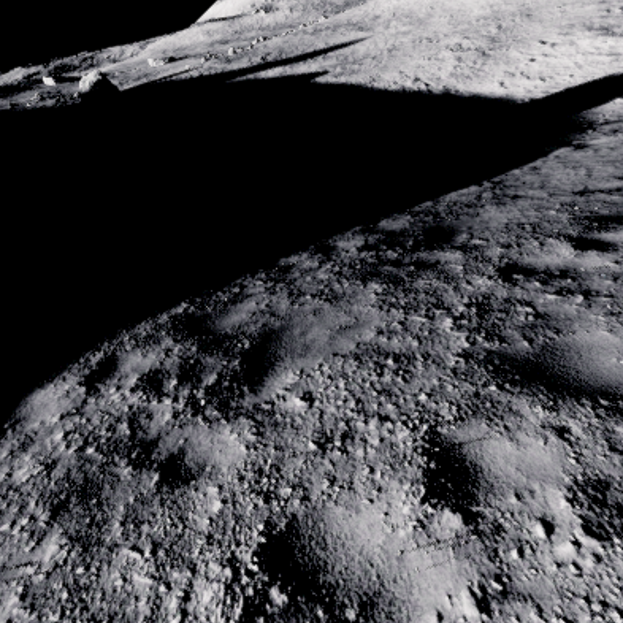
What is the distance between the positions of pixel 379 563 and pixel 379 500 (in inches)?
16.0

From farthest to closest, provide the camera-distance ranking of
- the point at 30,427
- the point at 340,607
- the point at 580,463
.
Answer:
the point at 30,427
the point at 580,463
the point at 340,607

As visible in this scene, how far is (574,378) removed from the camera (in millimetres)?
3638

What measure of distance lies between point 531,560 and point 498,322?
2486 millimetres

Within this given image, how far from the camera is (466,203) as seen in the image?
10066 millimetres

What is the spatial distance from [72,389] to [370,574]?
4.06 m

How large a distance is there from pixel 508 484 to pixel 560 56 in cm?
3732

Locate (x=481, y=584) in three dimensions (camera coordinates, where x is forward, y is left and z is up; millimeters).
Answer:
(2554, -809, -1267)

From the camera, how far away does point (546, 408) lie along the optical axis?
134 inches

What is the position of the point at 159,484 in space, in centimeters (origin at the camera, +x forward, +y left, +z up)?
(390, 108, -121)

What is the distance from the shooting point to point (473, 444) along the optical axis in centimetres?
333

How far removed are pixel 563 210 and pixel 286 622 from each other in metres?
7.24

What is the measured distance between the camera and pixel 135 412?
4.84 m

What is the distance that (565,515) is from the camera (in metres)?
2.72

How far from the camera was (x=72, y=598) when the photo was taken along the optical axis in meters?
3.22

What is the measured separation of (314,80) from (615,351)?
52.3m

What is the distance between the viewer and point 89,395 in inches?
213

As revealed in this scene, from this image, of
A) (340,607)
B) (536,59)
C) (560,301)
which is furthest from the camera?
(536,59)

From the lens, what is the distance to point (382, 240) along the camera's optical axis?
8454mm

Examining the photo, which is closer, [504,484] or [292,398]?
[504,484]

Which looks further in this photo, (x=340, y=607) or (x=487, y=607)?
(x=340, y=607)

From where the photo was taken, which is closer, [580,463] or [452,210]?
[580,463]

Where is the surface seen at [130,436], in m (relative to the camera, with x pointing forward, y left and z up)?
(4.52, 1.51, -1.01)
